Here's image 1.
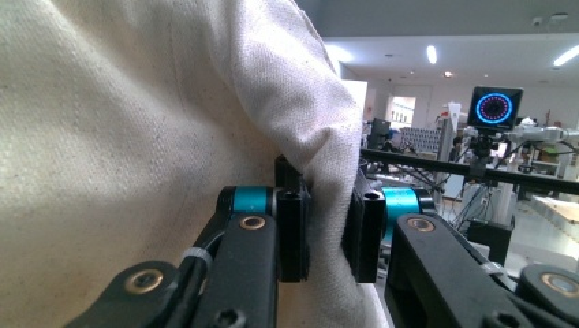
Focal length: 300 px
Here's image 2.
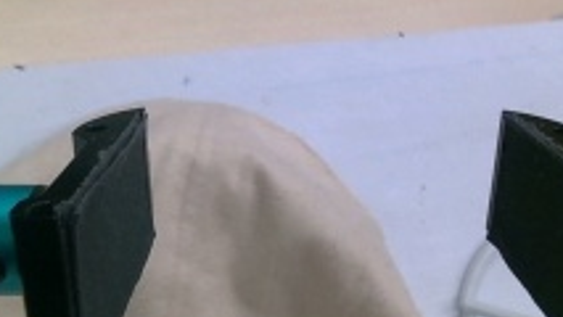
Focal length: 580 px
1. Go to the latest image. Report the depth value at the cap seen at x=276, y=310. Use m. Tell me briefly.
I'd say 0.18 metres.
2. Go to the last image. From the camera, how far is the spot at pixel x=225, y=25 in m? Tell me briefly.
About 0.31 metres from the camera.
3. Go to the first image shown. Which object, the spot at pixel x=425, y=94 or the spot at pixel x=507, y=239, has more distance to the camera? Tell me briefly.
The spot at pixel x=425, y=94.
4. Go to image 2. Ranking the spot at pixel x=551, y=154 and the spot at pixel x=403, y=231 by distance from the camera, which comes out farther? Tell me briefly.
The spot at pixel x=403, y=231 is the farther one.
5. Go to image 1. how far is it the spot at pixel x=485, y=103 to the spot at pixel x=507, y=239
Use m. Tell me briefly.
Around 2.21 metres.
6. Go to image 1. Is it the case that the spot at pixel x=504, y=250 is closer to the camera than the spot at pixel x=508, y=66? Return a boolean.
True
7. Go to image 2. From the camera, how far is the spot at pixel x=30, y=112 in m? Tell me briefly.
It's about 0.24 metres away.
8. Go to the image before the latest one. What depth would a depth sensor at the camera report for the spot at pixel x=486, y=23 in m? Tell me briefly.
Its depth is about 4.39 metres.
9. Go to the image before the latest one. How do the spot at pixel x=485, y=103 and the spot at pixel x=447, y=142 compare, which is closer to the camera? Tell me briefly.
Looks like the spot at pixel x=485, y=103.
